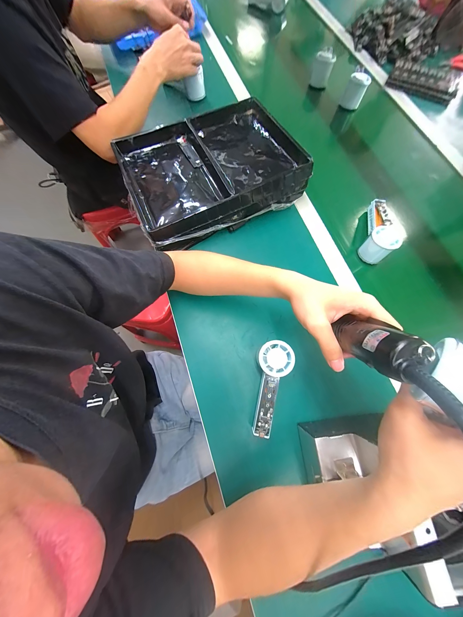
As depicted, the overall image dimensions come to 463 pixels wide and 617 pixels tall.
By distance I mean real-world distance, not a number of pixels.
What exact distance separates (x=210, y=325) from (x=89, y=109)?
0.554 m

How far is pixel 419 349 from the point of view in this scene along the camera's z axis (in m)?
0.149

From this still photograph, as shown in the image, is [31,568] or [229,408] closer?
[31,568]

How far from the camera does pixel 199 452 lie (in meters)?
0.546

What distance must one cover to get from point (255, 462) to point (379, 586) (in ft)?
0.753

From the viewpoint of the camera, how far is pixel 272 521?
23.0 cm

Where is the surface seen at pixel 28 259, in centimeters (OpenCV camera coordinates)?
(-17.8, -4.3, 17.8)

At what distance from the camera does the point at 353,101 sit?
1.929ft

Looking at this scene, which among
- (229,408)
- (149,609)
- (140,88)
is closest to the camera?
(149,609)

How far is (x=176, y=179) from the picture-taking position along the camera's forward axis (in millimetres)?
459

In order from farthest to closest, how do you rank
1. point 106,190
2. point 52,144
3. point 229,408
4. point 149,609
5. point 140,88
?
point 106,190 > point 52,144 > point 140,88 > point 229,408 > point 149,609

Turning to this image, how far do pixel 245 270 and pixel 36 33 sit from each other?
0.597 m

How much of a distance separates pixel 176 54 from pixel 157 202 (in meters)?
0.364

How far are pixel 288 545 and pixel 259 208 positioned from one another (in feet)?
1.728

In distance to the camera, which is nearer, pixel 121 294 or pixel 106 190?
pixel 121 294

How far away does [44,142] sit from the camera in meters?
0.589

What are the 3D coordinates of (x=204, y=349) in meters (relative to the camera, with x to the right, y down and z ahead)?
(-0.051, 0.079, 0.388)

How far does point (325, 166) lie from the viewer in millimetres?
1277

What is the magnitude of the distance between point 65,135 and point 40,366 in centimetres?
68.6

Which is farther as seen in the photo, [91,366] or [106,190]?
[106,190]

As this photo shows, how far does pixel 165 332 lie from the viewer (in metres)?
0.814

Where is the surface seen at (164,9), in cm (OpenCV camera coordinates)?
(-17.9, -79.6, 54.0)

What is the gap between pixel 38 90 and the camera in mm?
444
